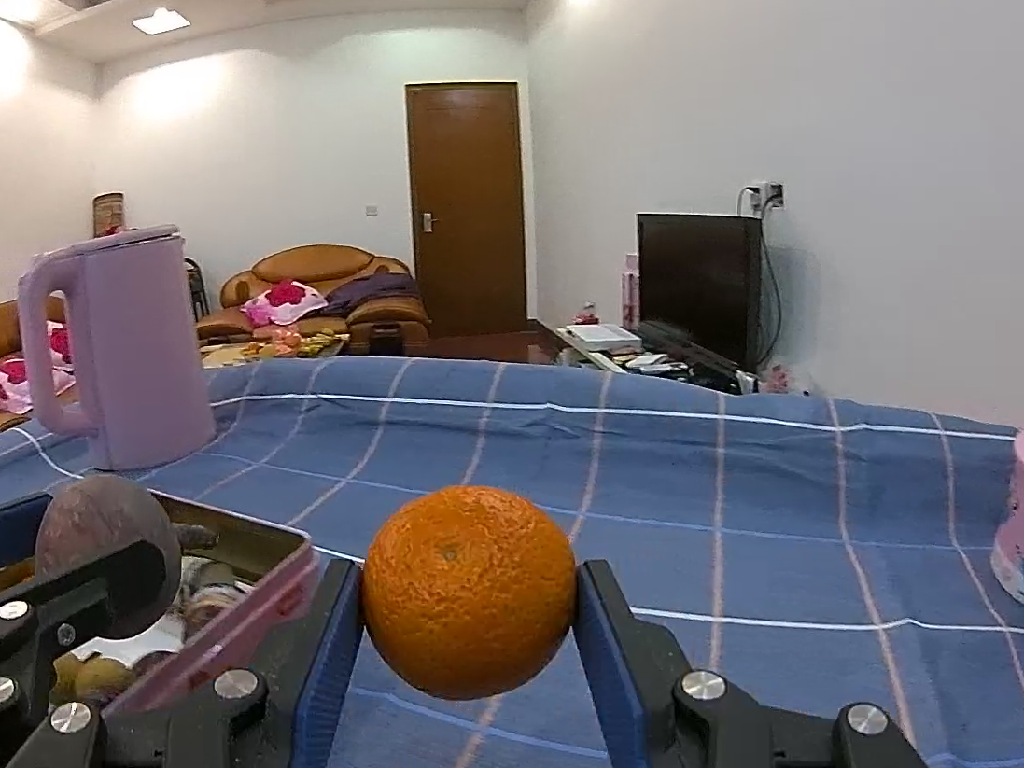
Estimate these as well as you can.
Width across the orange, please. (Unit: centimeters) Format: JSON Answer: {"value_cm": 4.2}
distance camera the blue cloth at pixel (812, 542)
(Unit: centimeters) Format: JSON Answer: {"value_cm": 30.2}
Quick check: how far is the orange at pixel (469, 572) from the blue cloth at pixel (812, 542) (centimeters)? Format: JSON Answer: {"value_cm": 29.5}
